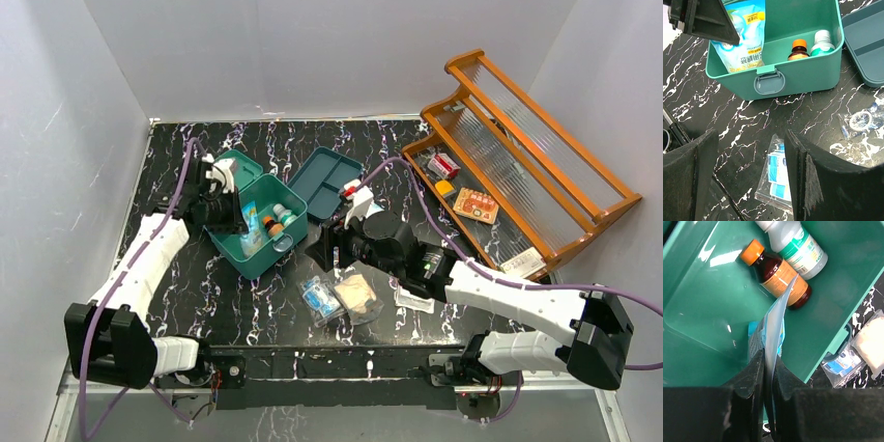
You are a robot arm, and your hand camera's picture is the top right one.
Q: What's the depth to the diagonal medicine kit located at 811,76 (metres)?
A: 0.290 m.
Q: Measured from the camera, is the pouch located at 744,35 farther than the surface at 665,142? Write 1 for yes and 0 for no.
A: 0
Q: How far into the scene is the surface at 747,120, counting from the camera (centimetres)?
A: 38.5 cm.
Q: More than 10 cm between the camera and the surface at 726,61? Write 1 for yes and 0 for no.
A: 1
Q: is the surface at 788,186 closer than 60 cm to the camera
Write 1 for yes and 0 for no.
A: 1
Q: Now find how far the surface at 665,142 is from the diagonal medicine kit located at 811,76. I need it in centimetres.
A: 35.2 cm.
